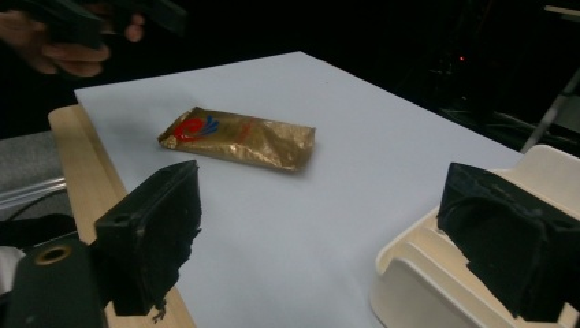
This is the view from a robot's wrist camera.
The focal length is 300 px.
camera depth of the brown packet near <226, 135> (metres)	0.392
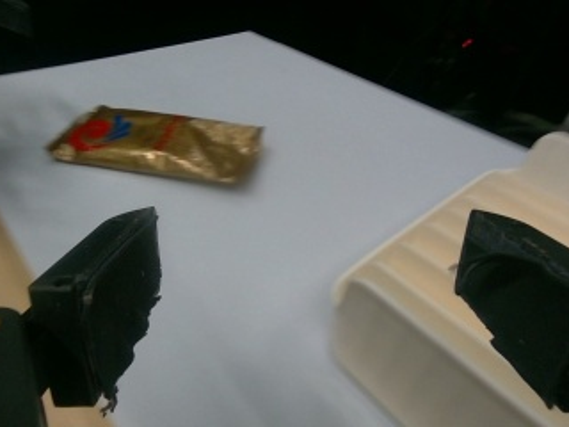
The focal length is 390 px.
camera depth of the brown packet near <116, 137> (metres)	0.378
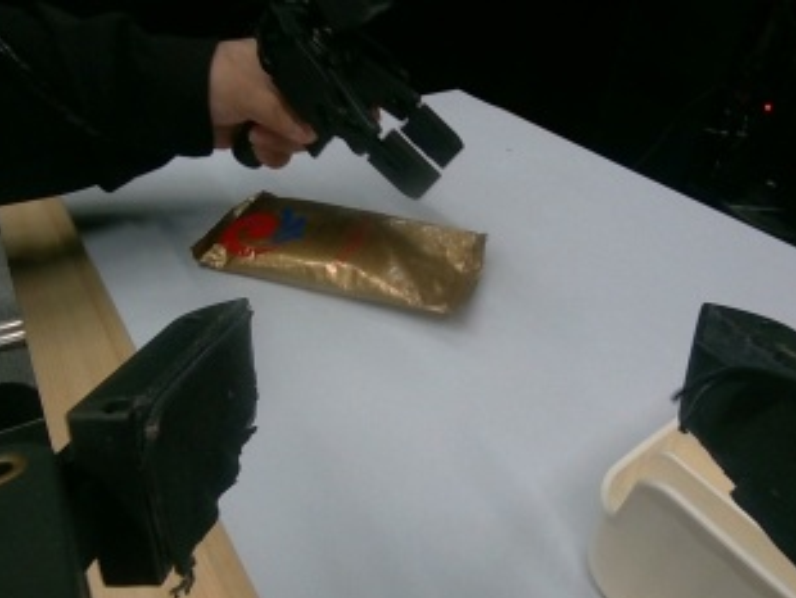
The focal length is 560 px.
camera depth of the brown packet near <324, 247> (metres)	0.391
